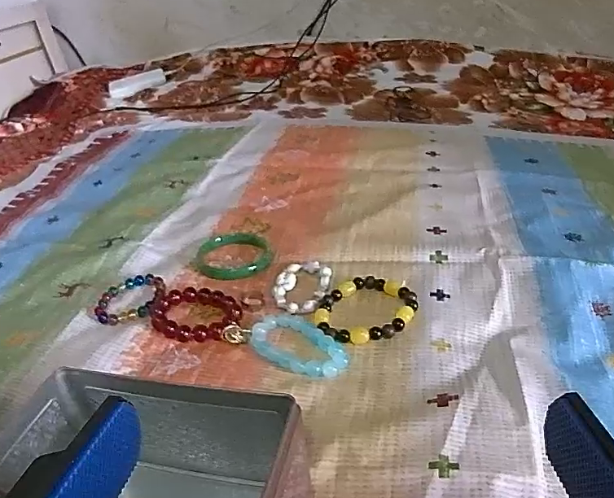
Is the spot at pixel <340, 431> further away from the camera than the spot at pixel <243, 242>? Answer yes or no.
Answer:
No.
Find the distance between the spot at pixel <369, 259> and the camera.
Answer:
Approximately 453 mm.
Is it the spot at pixel <130, 245> or the spot at pixel <275, 388> that's closer to the camera?
Answer:
The spot at pixel <275, 388>.
How far into the scene is the spot at pixel <81, 300>, counting from the camera?
Answer:
Approximately 424 mm.
How far does the spot at pixel <102, 377> lie from the point of view of this shot?
Answer:
Approximately 245 mm.
